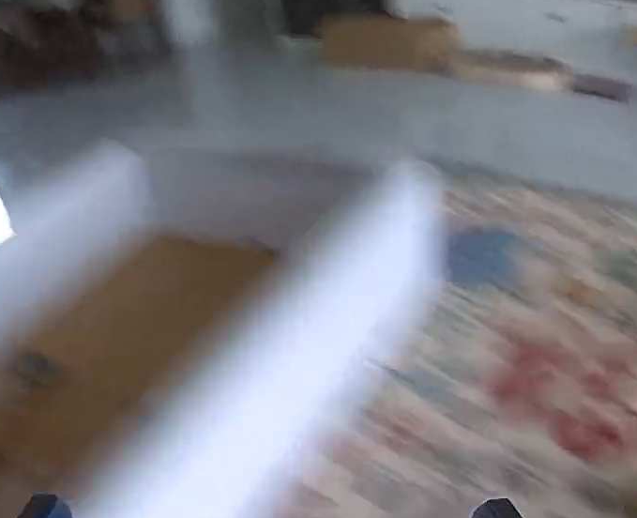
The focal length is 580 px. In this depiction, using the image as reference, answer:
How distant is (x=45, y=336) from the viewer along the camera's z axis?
45.5cm

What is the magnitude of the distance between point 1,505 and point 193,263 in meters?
0.275

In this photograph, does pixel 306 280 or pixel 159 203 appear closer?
pixel 306 280

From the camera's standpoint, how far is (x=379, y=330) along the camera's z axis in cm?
41.0

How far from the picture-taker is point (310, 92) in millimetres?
2693

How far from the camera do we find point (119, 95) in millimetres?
3326

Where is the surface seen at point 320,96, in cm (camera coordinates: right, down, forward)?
(1.8, -75.6, 262.1)

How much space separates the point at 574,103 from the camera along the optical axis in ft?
7.329

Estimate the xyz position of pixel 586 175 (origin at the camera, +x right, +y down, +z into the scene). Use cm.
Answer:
(86.1, -29.2, 171.9)

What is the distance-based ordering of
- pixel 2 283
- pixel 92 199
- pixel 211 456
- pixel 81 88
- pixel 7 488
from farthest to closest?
pixel 81 88 > pixel 92 199 > pixel 2 283 > pixel 7 488 > pixel 211 456

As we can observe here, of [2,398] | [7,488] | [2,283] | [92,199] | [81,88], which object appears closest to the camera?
[7,488]

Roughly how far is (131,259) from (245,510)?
1.024 ft

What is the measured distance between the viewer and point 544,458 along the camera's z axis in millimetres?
306

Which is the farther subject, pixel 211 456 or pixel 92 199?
pixel 92 199

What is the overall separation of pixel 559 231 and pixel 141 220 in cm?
41.4

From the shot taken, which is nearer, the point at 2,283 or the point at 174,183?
the point at 2,283

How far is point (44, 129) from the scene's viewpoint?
3.063m

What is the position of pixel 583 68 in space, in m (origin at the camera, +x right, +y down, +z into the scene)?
(1.253, -0.933, 2.442)

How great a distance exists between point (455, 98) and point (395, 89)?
0.296 meters

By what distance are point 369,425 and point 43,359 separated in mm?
269

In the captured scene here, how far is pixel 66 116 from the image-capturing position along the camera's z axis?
317.8cm

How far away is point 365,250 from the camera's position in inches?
14.92

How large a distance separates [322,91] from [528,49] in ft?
3.390
